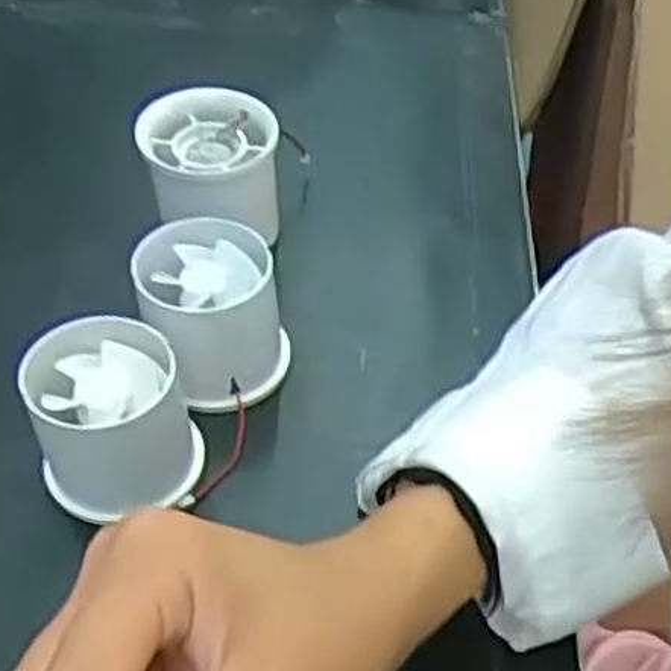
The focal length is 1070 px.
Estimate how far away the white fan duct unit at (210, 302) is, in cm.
40.8
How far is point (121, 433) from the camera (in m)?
0.355
